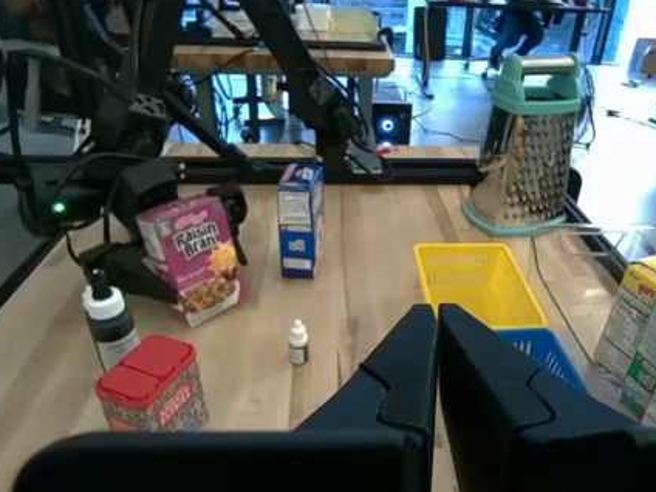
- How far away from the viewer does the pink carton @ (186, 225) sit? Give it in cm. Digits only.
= 49.9
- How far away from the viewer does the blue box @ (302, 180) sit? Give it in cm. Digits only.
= 57.8
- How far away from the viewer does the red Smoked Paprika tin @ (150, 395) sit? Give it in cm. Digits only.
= 35.4
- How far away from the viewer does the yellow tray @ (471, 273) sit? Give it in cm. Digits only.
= 60.3
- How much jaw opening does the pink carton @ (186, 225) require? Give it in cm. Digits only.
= 8.1
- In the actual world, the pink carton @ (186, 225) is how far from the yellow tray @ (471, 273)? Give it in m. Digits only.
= 0.321
